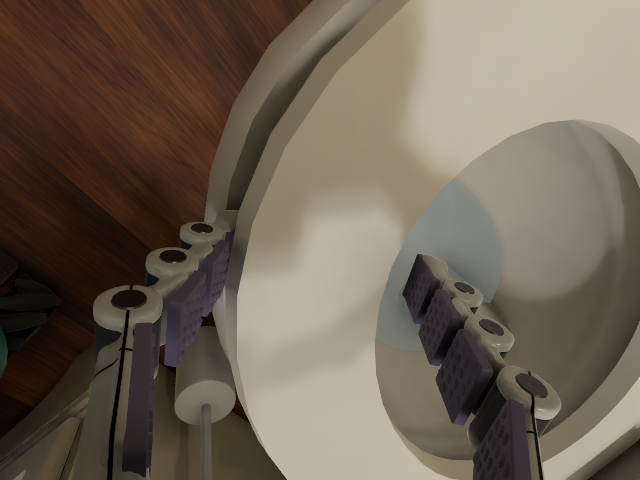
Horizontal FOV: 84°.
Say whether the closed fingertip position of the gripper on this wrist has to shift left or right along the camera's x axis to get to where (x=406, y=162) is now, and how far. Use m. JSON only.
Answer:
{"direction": "right", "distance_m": 0.029}

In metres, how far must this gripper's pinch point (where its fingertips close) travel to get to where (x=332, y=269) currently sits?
0.007

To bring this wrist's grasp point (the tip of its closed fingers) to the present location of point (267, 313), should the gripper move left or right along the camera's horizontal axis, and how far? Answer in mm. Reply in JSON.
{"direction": "left", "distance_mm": 25}

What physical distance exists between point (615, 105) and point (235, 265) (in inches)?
6.91

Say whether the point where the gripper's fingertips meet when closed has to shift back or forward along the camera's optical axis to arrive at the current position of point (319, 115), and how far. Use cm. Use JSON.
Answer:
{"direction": "back", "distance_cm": 3.5}

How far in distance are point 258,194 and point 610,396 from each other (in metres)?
0.361

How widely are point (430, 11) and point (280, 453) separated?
0.665 feet

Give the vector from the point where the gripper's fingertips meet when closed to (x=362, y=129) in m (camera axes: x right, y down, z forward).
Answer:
(0.011, -0.051, -0.028)

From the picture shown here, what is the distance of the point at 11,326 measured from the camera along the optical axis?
17.94 inches

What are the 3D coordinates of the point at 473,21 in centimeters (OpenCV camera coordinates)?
(5.1, -7.3, 11.7)

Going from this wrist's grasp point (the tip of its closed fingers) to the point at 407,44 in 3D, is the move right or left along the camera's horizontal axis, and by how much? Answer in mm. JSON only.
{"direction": "right", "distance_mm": 24}

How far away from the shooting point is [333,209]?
0.131 m

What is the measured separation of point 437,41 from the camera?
11.6cm

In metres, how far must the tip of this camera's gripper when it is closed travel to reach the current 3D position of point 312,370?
0.050

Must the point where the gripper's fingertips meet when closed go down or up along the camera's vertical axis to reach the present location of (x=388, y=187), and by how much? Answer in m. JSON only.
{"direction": "up", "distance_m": 0.033}

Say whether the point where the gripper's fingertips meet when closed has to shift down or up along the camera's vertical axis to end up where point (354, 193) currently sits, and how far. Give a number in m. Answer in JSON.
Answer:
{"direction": "up", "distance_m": 0.030}

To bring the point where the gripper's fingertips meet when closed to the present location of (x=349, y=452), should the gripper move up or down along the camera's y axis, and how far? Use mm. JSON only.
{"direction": "down", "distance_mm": 108}

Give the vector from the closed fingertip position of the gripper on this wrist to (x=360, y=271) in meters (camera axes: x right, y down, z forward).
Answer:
(0.013, 0.000, -0.002)

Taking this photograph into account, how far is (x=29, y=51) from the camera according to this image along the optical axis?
0.441m

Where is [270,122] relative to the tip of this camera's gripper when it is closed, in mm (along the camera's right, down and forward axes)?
(-25, -64, 5)
